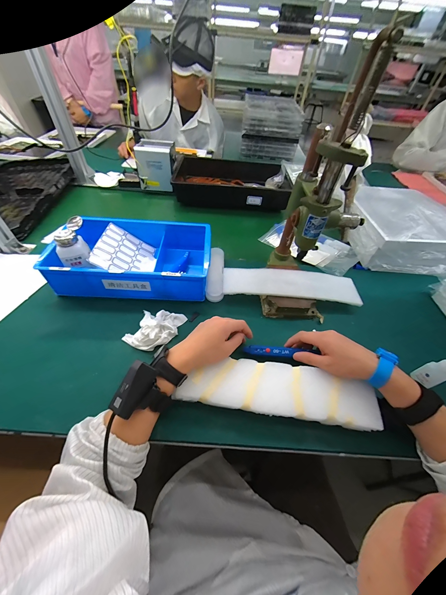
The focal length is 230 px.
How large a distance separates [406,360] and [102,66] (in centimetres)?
184.7

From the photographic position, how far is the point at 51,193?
72.5 centimetres

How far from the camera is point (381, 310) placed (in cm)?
52.8

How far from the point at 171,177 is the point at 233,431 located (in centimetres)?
80.0

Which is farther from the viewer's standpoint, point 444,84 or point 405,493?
point 444,84

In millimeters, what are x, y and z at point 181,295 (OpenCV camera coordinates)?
(-95, -5, 513)

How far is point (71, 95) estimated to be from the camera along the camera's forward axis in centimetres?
125.7

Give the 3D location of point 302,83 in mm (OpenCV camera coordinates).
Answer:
(723, -1961, 2061)

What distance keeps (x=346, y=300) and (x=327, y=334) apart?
0.185m

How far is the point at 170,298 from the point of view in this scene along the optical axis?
1.689 ft

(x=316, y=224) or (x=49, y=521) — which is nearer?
(x=49, y=521)

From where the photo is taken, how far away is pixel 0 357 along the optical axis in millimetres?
420

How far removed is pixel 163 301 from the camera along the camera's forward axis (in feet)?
1.679

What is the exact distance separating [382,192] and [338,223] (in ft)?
1.393

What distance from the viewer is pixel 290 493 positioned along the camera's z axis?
1.728 feet

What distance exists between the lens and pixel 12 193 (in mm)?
743

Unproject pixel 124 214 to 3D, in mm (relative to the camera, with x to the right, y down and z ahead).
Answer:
(-373, -314, 856)

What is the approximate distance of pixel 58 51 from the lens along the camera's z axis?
115.3 cm

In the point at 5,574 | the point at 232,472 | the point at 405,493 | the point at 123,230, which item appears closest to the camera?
the point at 5,574

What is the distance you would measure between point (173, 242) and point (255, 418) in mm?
453

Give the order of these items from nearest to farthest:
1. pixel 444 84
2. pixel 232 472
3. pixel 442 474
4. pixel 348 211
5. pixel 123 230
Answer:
pixel 442 474 < pixel 348 211 < pixel 232 472 < pixel 123 230 < pixel 444 84

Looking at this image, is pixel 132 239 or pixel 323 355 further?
pixel 132 239

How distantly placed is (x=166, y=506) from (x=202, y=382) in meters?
0.292
